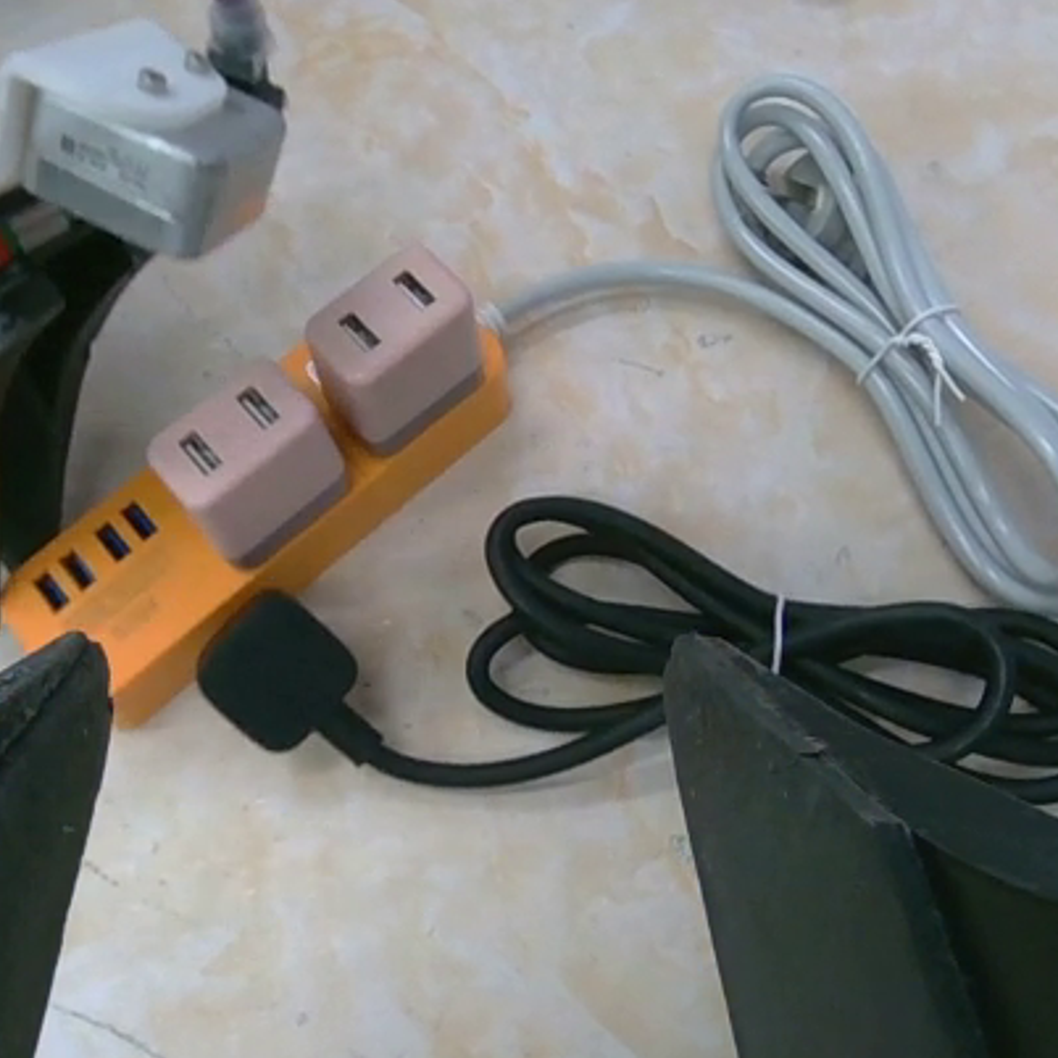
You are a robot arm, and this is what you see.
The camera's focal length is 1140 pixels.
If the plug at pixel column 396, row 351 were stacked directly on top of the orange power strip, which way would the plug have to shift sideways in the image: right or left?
Left.

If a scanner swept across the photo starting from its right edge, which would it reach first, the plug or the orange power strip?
The plug.

